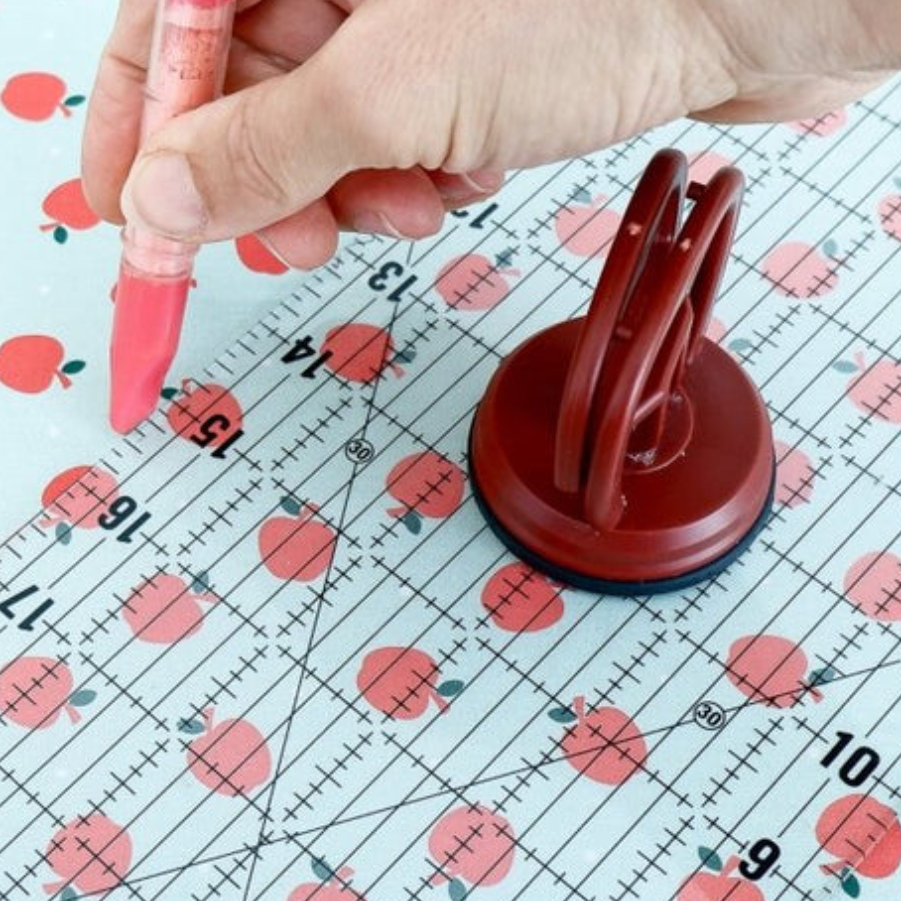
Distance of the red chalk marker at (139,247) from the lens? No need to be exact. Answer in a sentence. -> Along the camera's viewing axis, the red chalk marker at (139,247) is 48 cm out.
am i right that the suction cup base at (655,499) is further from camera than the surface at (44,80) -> Nope
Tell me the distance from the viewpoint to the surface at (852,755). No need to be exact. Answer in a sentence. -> The surface at (852,755) has a depth from the camera of 46 cm.
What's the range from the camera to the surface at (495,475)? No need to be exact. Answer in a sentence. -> In this image, the depth of the surface at (495,475) is roughly 48 cm.
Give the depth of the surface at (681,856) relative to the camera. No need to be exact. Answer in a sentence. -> Along the camera's viewing axis, the surface at (681,856) is 45 cm out.
